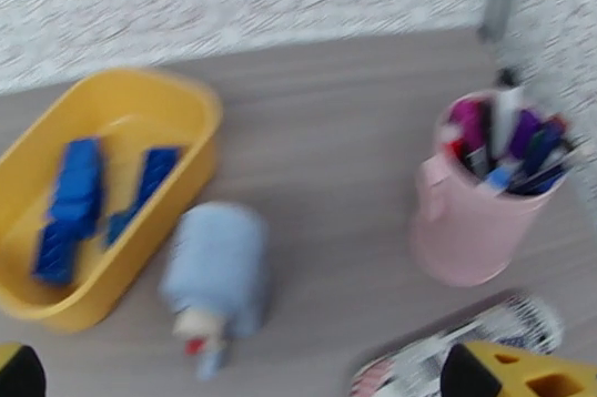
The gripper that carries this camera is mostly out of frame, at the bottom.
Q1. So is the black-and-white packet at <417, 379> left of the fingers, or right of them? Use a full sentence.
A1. Relative to the gripper, the black-and-white packet at <417, 379> is on the right.

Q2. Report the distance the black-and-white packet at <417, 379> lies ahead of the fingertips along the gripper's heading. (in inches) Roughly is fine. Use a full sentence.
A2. Looking down the gripper's axis, the fingertips are behind the black-and-white packet at <417, 379> by 4 in.

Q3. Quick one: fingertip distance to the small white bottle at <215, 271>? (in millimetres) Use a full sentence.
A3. The straight-line distance between the gripper tips and the small white bottle at <215, 271> is 176 mm.

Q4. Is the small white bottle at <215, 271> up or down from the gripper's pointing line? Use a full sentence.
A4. To aim directly at the small white bottle at <215, 271>, the end effector must shift, in its own frame, down.

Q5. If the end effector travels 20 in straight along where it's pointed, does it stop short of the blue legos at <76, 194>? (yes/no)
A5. no

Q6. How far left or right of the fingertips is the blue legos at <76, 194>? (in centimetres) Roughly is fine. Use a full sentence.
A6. The lateral move that lines the hand up with the blue legos at <76, 194> is 15 cm left.

